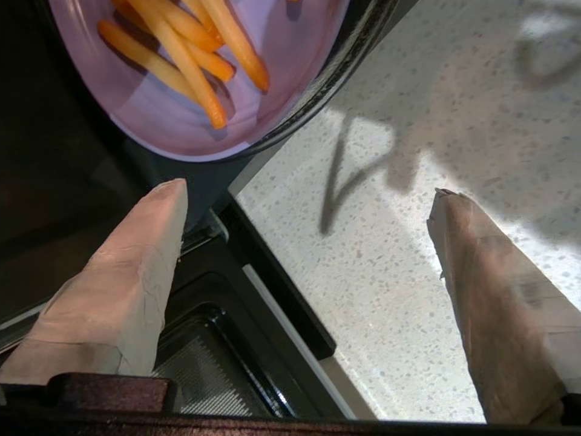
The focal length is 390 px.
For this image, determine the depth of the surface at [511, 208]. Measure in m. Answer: roughly 0.208 m
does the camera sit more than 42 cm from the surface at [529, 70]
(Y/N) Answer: N
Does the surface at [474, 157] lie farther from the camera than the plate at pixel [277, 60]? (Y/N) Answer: Y
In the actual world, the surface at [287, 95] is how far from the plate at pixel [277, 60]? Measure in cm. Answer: roughly 1.9 cm
